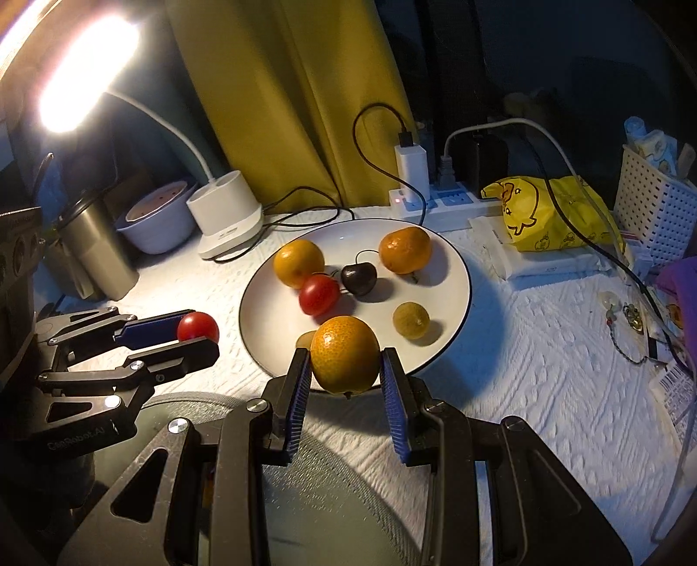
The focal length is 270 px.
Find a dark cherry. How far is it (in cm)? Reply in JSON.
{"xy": [359, 279], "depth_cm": 20.4}
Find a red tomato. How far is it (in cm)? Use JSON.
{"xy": [318, 294], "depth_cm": 19.7}
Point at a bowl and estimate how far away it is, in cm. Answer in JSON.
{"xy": [157, 222], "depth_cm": 30.3}
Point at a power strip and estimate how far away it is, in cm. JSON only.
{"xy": [431, 205], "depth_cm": 26.5}
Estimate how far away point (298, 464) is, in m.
0.130
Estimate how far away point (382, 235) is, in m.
0.250
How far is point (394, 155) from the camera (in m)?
0.277
